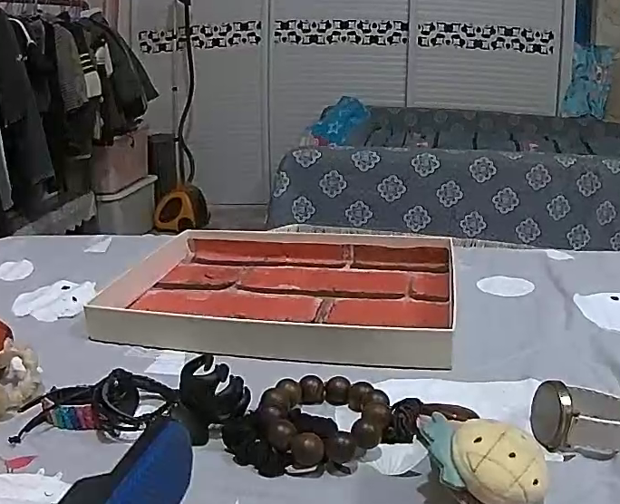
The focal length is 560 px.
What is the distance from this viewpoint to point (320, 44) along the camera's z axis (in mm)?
3526

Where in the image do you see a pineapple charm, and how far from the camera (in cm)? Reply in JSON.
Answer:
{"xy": [494, 471], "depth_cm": 25.2}

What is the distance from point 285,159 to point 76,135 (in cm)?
121.2

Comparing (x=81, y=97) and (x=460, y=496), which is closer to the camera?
(x=460, y=496)

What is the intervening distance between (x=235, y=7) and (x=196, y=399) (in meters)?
3.640

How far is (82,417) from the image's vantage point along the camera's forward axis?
1.173ft

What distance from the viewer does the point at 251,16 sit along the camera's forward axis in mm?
3527

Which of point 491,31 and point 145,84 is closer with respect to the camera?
point 145,84

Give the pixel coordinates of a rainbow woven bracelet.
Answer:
(82, 412)

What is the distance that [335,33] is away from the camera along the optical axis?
348.5cm

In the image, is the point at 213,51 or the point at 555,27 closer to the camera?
the point at 555,27

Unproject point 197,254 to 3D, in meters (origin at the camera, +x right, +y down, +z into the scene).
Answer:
(-0.144, 0.002, 0.703)

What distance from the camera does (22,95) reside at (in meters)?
1.849

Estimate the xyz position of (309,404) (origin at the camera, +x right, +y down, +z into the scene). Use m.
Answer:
(-0.002, 0.108, 0.390)

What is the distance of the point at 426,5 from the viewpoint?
3338 millimetres

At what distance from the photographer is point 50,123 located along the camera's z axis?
217.6 centimetres

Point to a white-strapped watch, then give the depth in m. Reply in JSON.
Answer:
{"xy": [589, 421], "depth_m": 0.298}

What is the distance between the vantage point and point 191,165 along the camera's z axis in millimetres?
3620

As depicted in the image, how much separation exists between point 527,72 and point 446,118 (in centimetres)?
66.3

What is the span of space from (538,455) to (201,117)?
375.8 centimetres

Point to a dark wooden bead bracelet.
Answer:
(326, 421)
